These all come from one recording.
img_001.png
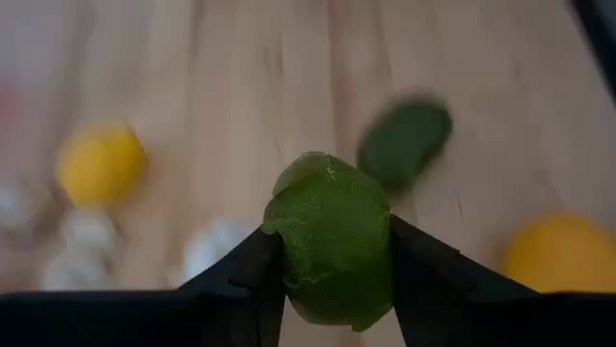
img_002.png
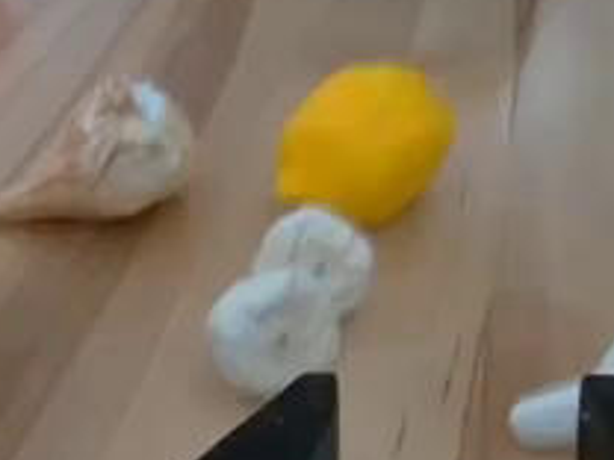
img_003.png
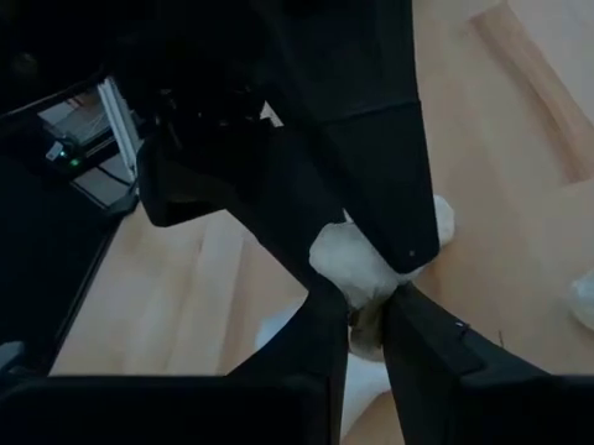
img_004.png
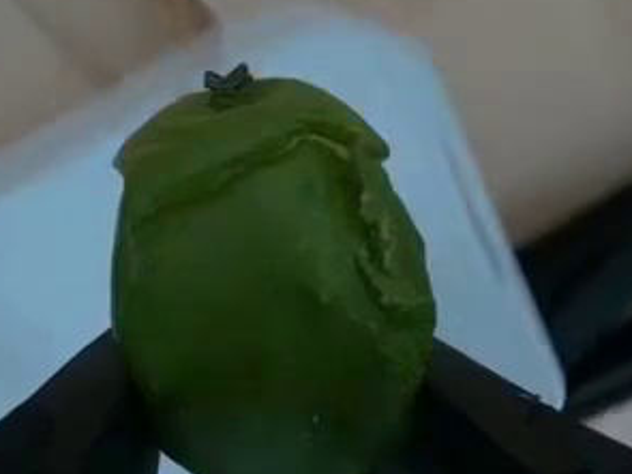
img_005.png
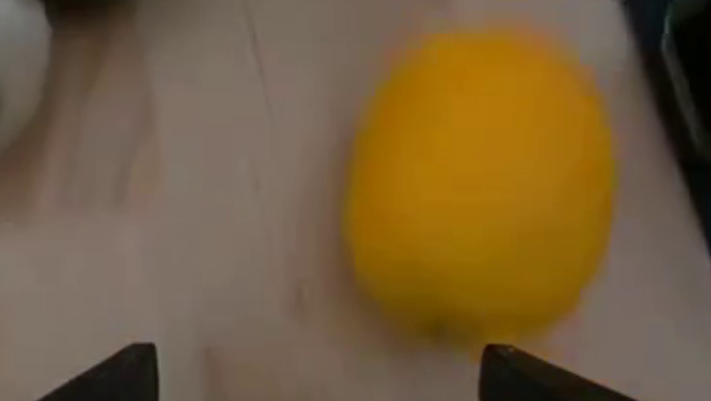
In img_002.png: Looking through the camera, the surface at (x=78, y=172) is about 29.7 centimetres away.
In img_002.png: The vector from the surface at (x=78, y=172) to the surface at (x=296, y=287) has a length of 8.3 centimetres.
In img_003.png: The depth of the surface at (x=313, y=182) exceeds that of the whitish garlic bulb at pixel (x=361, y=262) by 4.5 centimetres.
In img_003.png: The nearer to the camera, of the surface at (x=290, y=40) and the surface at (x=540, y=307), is the surface at (x=290, y=40).
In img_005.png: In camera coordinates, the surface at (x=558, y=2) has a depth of 20.7 centimetres.
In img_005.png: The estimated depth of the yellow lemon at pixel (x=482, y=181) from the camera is 12.6 centimetres.
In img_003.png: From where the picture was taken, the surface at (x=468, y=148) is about 23.5 centimetres away.
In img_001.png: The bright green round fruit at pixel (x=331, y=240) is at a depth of 8.9 centimetres.
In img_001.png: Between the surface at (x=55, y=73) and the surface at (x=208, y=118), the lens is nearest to the surface at (x=208, y=118).
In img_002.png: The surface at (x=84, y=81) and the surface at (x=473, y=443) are 21.1 centimetres apart.
